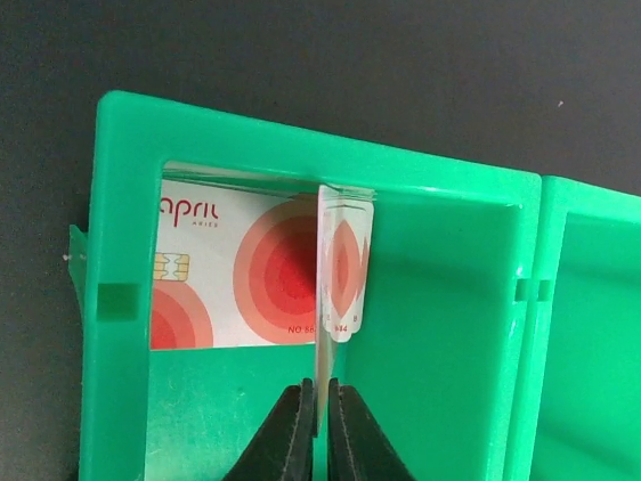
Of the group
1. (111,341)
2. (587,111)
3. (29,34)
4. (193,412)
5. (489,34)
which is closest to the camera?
(111,341)

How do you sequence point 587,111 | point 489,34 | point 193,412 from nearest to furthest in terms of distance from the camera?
1. point 193,412
2. point 489,34
3. point 587,111

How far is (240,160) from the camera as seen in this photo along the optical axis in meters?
0.087

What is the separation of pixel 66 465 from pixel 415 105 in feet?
0.654

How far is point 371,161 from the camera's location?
0.337ft

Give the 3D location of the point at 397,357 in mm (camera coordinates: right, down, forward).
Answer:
(30, 45, 173)

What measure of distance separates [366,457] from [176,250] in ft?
0.339

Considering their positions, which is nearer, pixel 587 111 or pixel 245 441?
pixel 245 441

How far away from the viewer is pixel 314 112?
18.2cm

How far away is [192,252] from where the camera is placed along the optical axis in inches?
5.82

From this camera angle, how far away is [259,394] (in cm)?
18.0

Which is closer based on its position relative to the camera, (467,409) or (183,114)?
(183,114)

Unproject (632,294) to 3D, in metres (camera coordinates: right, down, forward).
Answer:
(0.150, 0.026, 0.213)

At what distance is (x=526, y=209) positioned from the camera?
13.1 cm

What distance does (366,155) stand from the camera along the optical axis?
0.102 meters

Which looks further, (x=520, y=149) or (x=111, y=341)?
(x=520, y=149)

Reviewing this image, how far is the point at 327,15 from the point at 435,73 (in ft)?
0.201

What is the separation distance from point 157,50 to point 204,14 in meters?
0.022

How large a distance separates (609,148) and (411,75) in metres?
0.179

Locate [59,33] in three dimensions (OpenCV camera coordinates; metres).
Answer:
(-0.079, -0.062, 0.135)

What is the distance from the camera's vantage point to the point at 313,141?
95mm

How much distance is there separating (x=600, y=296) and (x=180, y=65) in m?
0.221

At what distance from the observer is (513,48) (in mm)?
240
